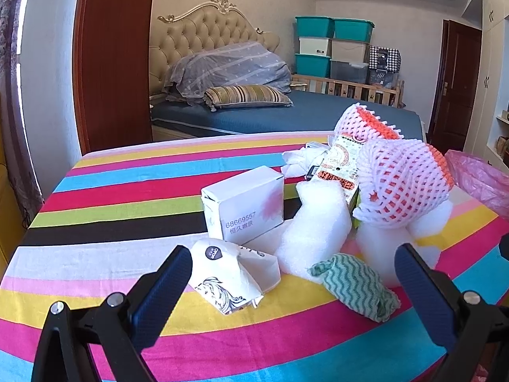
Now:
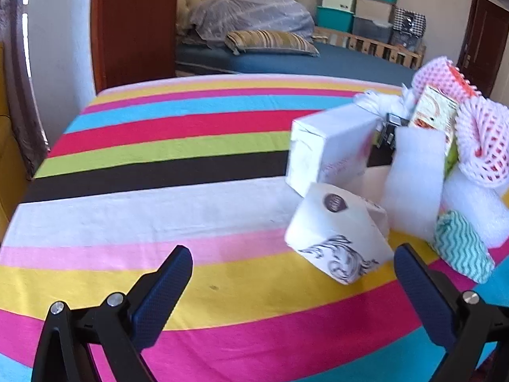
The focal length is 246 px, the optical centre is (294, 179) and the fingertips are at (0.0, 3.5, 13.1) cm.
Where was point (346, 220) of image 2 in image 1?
[220, 266]
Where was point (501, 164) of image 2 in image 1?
[393, 204]
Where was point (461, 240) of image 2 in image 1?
[349, 282]
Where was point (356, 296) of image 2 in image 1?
[244, 326]
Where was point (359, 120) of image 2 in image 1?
[259, 182]
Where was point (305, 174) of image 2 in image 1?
[215, 231]
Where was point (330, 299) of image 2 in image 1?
[221, 327]
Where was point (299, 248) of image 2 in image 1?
[194, 286]
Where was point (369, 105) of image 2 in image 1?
[298, 160]
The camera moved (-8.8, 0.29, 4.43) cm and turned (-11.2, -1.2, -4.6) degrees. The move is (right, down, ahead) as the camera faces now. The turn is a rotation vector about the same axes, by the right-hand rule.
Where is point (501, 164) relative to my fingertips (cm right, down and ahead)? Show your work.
In image 1: (393, 204)
Lens distortion: too large to triangulate
Estimated depth ~ 15.7 cm
Right of the camera ~ 18.2 cm
Down from the camera ~ -1.3 cm
Offset = (right, down, depth) - fingertips = (18.2, -1.3, 15.7) - (0.0, 3.5, 13.1) = (18.2, -4.8, 2.6) cm
Between the fingers? no
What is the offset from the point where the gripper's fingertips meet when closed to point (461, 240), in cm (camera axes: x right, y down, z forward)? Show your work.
In image 1: (349, 282)
Lens distortion: too large to triangulate
Estimated depth ~ 15.6 cm
Right of the camera ~ 13.2 cm
Down from the camera ~ 4.8 cm
Offset = (right, down, depth) - fingertips = (13.2, 4.8, 15.6) - (0.0, 3.5, 13.1) = (13.2, 1.3, 2.5) cm
Between the fingers? no
